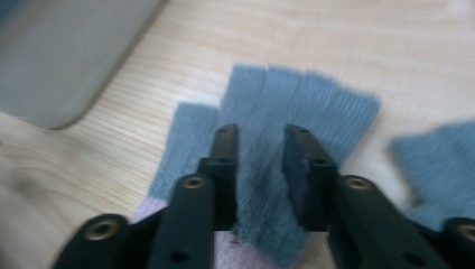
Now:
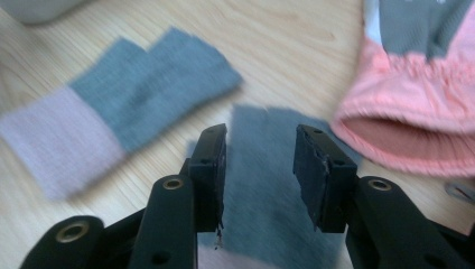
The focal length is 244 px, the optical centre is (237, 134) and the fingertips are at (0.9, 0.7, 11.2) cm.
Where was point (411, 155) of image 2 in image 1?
out of view
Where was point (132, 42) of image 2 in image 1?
[199, 103]
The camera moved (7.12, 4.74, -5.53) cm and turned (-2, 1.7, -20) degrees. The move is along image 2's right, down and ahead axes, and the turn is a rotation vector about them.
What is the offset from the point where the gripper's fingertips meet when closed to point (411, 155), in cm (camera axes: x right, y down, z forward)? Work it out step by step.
Same point in image 1: out of view, so can't triangulate
Estimated depth ≈ 14.8 cm
Right of the camera = (x − centre x) × depth / focal length = (411 − 237) × 14.8 / 244 = 10.6 cm
Down from the camera = (y − centre y) × depth / focal length = (155 − 134) × 14.8 / 244 = 1.3 cm
Offset = (right, down, depth) − fingertips = (10.6, 1.3, 14.8) − (0.9, 0.7, 11.2) = (9.7, 0.6, 3.6) cm
Between the fingers? no
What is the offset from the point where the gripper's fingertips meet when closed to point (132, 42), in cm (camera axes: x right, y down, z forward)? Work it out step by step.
Same point in image 1: (199, 103)
Lens distortion: small
Corrected for the turn = (199, 103) rotated by (2, -1.7, 20) degrees = (206, 82)
Shift in x = 206 − 132 = 74 px
Pixels from centre = 206 − 237 = -31 px
Depth = (focal length × move right − pixels from centre × move ahead) / shift = (244 × 7.12 − (-31) × (-5.53)) / 74 = (1737.28 − 171.43) / 74 = 1565.85 / 74 = 21.2 cm
Right of the camera = (x − centre x) × depth / focal length = (132 − 237) × 21.2 / 244 = -9.1 cm
Down from the camera = (y − centre y) × depth / focal length = (42 − 134) × 21.2 / 244 = -8.0 cm
Offset = (right, down, depth) − fingertips = (-9.1, -8.0, 21.2) − (0.9, 0.7, 11.2) = (-10.0, -8.7, 10.0) cm
Between the fingers? no
